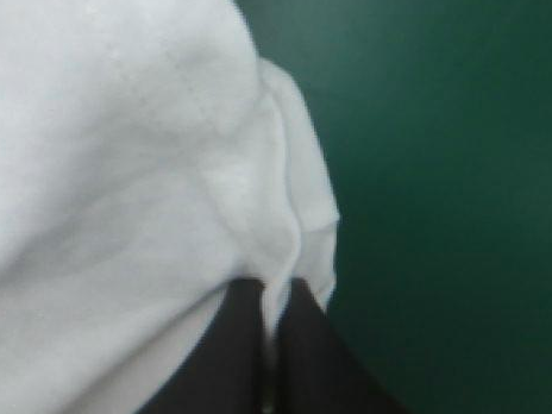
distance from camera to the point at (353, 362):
3.4 inches
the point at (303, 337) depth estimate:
3.7 inches
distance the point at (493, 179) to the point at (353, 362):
2.1 inches
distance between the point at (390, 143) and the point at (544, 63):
1.3 inches
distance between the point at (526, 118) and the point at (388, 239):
1.4 inches
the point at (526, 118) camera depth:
4.5 inches
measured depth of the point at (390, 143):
4.4 inches
